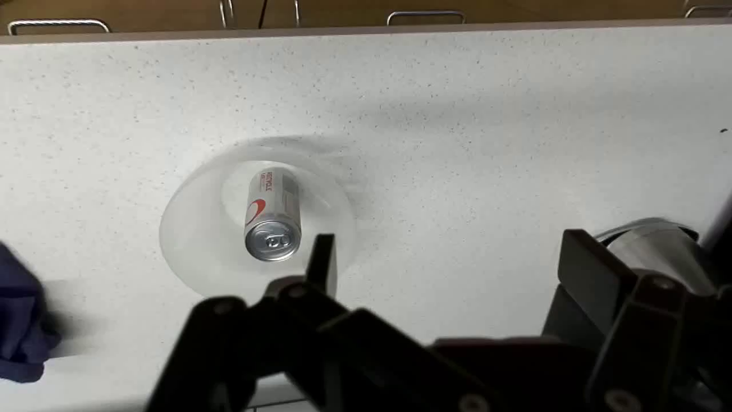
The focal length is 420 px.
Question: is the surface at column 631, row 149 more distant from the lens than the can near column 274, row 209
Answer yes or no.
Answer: Yes

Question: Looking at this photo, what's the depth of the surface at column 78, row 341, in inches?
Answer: About 23.2 in from the camera.

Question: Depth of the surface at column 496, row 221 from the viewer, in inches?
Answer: Close to 23.4 in.

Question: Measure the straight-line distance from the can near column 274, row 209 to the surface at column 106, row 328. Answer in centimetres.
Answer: That's roughly 36.5 cm.

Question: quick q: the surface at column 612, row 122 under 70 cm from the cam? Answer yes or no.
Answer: Yes

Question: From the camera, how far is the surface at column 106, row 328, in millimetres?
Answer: I'd say 583 mm.

